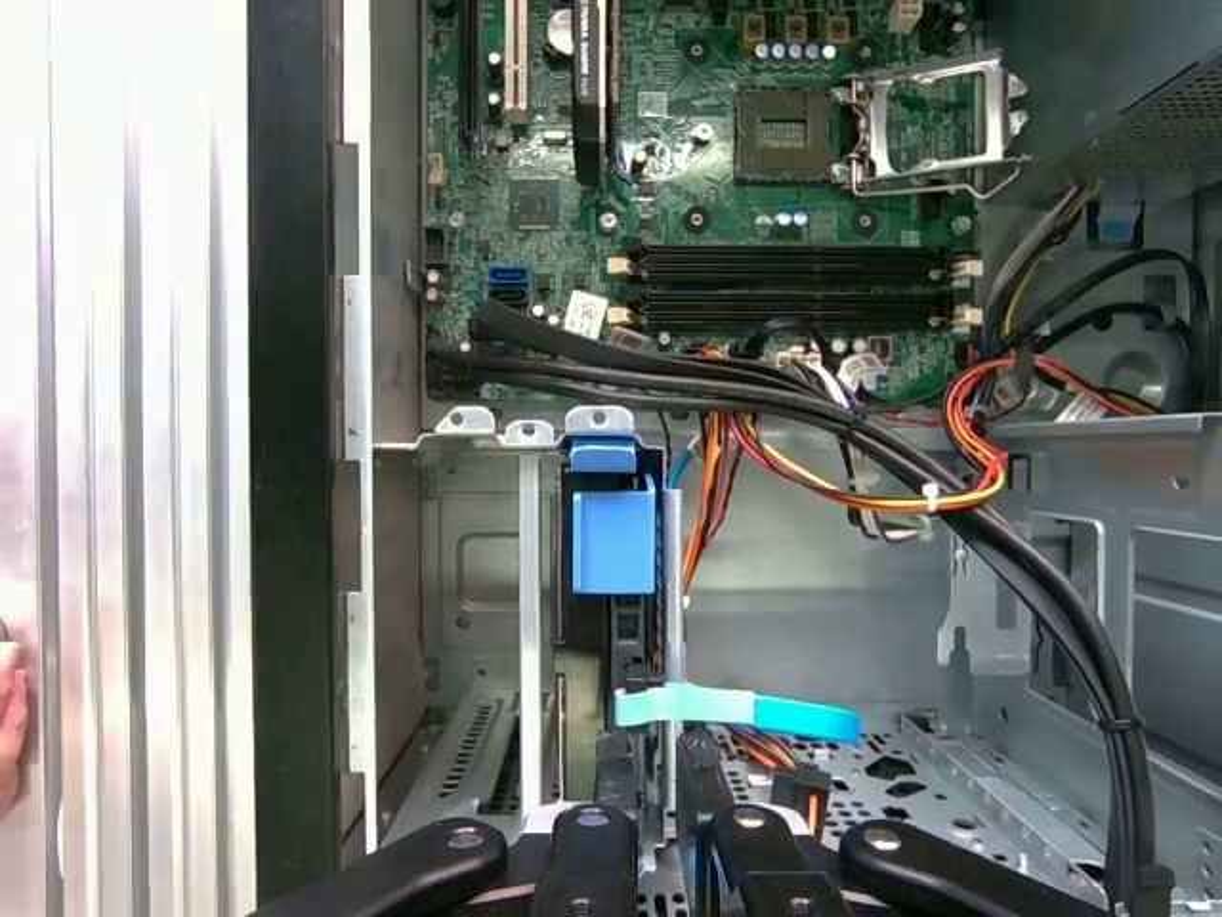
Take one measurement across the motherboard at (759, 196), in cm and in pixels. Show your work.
True size ≈ 24.2 cm
Endpoints: (426, 188), (972, 202)
Size in pixels = √((972 − 426)² + (202 − 188)²) = 546 px
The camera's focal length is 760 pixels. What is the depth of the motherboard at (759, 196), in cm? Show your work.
Distance = focal length × true size / size in pixels = 760 × 24.2 / 546 = 33.7 cm
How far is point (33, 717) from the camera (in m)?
0.35
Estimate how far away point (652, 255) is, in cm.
32.6
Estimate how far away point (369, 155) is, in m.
0.18
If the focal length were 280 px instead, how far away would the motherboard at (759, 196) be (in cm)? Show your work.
Distance = focal length × true size / size in pixels = 280 × 24.2 / 546 = 12.4 cm
